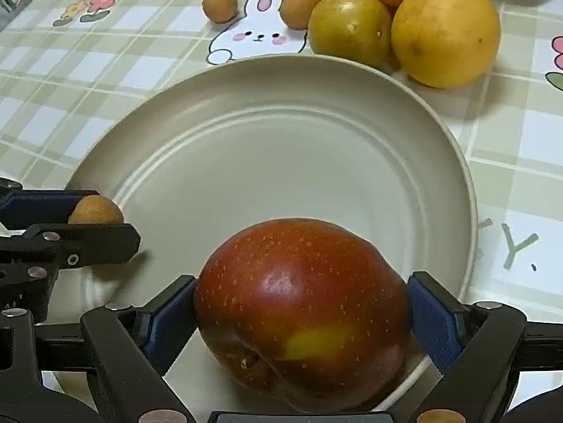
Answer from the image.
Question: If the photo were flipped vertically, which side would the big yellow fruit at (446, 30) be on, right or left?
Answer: Right.

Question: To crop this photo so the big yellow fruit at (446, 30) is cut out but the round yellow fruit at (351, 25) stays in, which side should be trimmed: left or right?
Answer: Right.

